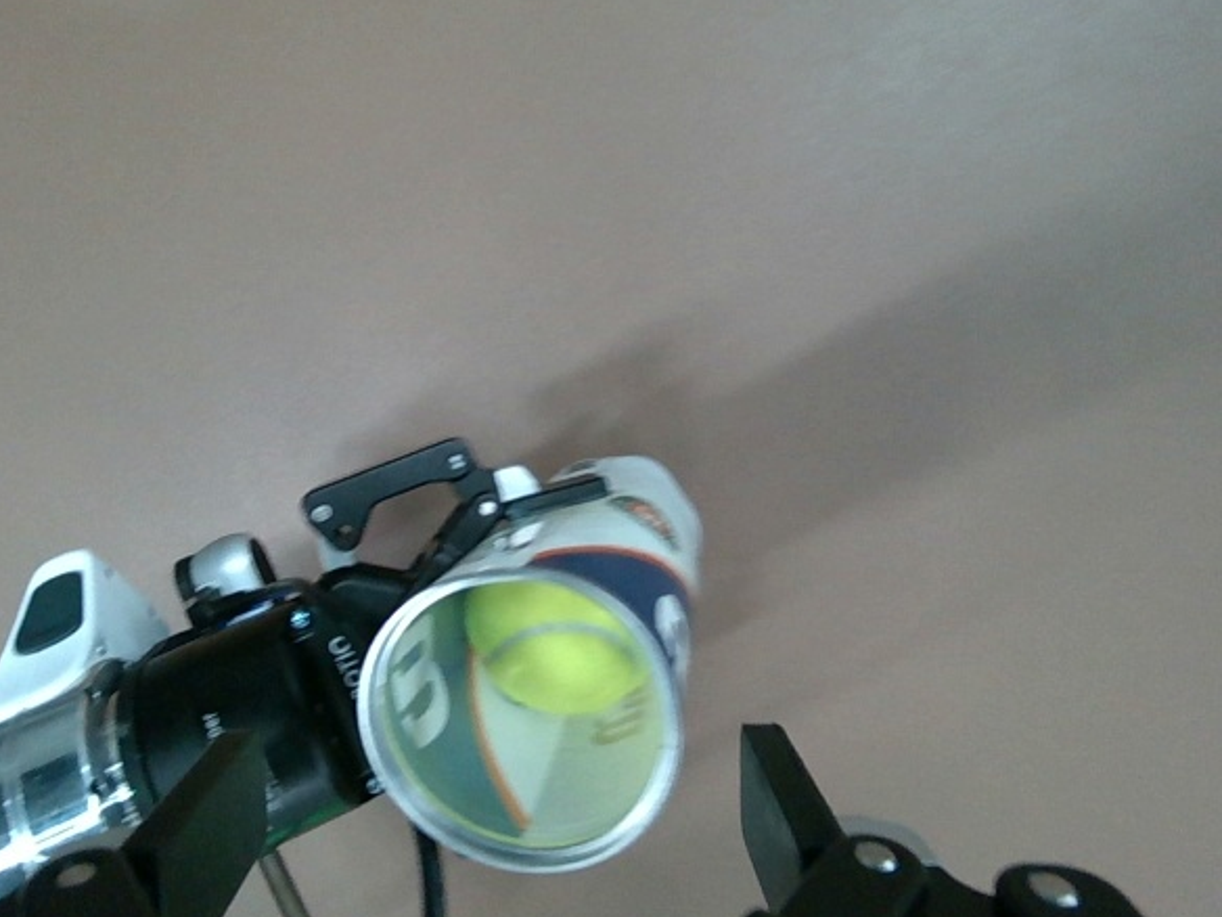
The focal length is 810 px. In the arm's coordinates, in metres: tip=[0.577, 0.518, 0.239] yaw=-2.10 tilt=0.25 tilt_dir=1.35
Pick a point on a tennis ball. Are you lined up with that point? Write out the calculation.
Tennis ball: at (557, 647)
Going straight down, the gripper lands at: (583, 596)
Error right in the picture: about -0.009 m
Error up in the picture: about -0.019 m
Picture right, in the arm's axes = (cos(yaw), sin(yaw)) = (cos(-2.10), sin(-2.10)) = (-0.505, -0.863)
Picture up, in the arm's axes = (-sin(yaw), cos(yaw)) = (0.863, -0.505)
Move = error right * picture right + error up * picture up = -0.009 * (-0.505, -0.863) + (-0.019) * (0.863, -0.505) = (-0.012, 0.017) m
Goal = tip + move = (0.577, 0.518) + (-0.012, 0.017) = (0.565, 0.535) m
Distance to move = sqrt((-0.012)^2 + 0.017^2) = 0.021 m
Lined up (within 0.02 m)? 0.021 >= 0.02, so no
